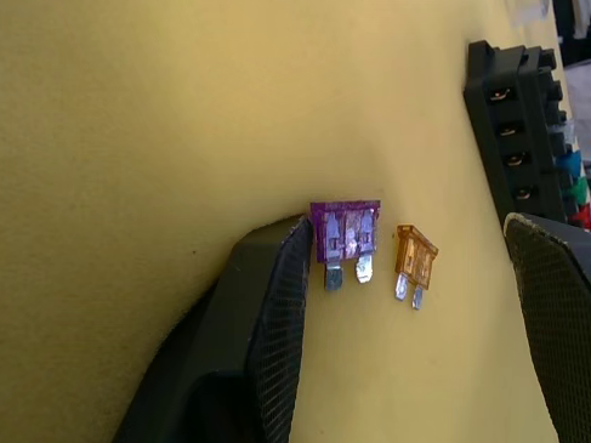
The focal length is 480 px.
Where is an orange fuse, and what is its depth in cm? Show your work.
Location: (415, 257)
Edge pixels: (414, 310), (417, 230)
Size in the image = √((417 - 414)² + (310 - 230)²) = 80 px
Physical size ≈ 2.2 cm
Depth = focal length · physical size / size in the image = 480 · 2.2 / 80 = 13.2 cm
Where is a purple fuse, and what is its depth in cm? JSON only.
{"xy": [344, 233], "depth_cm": 10.1}
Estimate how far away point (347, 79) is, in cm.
11.6
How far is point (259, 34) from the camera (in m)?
0.091
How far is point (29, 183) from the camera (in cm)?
5.7
